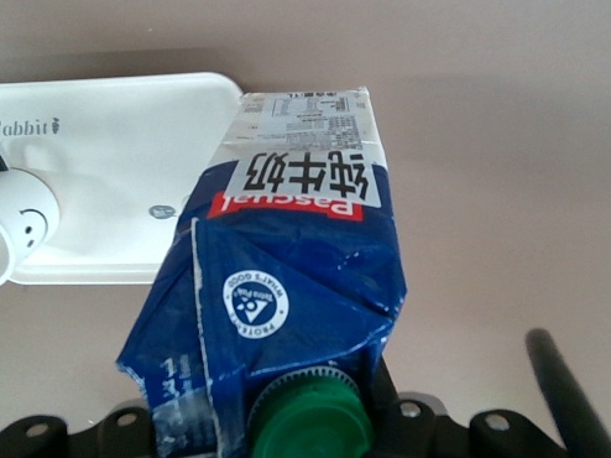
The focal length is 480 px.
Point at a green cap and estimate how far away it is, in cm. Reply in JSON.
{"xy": [309, 425], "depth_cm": 10.8}
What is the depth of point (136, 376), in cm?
10.5
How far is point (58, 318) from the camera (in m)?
0.561
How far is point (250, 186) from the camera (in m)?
0.156
